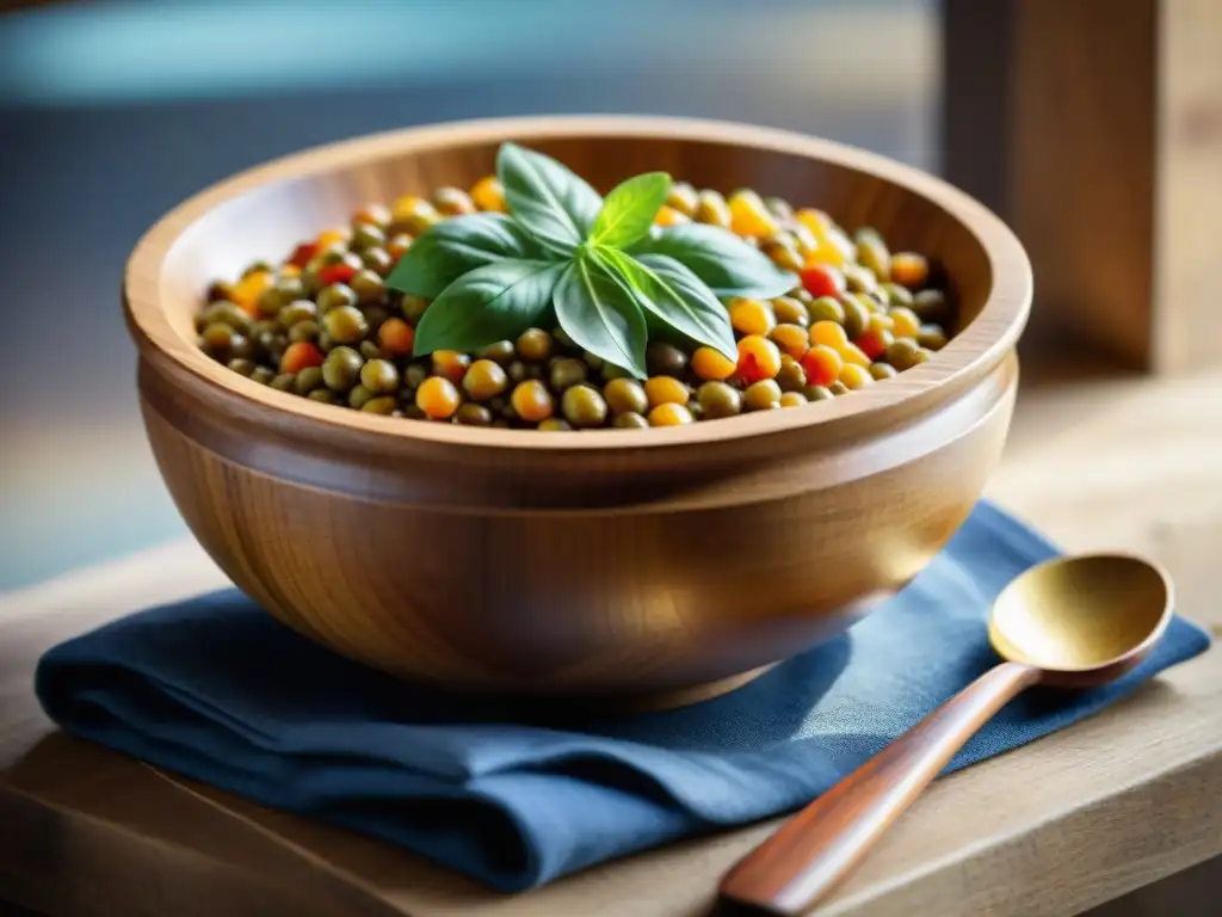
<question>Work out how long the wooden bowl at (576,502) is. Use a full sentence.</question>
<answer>The longest measurement of the wooden bowl at (576,502) is around 180 millimeters.</answer>
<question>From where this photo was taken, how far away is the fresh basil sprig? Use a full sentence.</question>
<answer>Measured from the camera, the fresh basil sprig is 644 millimeters away.</answer>
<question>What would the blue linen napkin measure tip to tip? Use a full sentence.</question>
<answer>In real life, the blue linen napkin is about 259 millimeters long.</answer>
